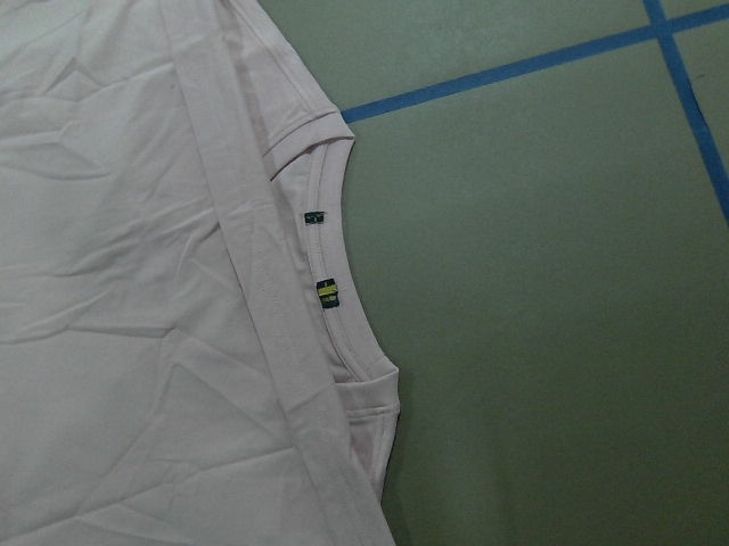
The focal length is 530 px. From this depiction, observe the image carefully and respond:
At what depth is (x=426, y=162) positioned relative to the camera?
0.341 metres

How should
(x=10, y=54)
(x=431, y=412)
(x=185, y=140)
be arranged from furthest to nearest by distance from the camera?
(x=10, y=54) → (x=185, y=140) → (x=431, y=412)

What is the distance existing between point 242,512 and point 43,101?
0.319 m

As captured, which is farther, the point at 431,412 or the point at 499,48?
the point at 499,48

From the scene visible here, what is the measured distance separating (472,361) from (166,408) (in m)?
0.191

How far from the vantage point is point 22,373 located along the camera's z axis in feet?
1.122

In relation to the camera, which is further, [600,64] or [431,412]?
[600,64]

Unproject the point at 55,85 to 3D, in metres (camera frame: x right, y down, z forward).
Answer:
(-0.227, -0.136, 0.383)

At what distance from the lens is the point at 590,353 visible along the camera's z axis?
0.308m

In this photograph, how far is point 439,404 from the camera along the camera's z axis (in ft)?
1.028

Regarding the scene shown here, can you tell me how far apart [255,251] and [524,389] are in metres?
0.186

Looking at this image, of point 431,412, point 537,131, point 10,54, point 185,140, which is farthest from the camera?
point 10,54

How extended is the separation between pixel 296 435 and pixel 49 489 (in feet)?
0.533

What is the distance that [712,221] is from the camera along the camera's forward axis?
1.028ft

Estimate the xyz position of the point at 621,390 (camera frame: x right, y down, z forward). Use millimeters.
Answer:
(147, 69, 302)

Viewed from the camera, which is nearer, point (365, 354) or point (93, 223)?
point (365, 354)

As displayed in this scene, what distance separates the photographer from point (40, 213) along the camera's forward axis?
1.193 feet

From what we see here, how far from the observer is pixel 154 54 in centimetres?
37.8

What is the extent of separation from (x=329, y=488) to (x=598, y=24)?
0.336m

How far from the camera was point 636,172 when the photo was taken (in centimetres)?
32.4

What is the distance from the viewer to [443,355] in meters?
0.318

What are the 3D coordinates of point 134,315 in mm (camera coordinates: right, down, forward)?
(-150, 29, 341)

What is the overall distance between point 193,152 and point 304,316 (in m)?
0.139
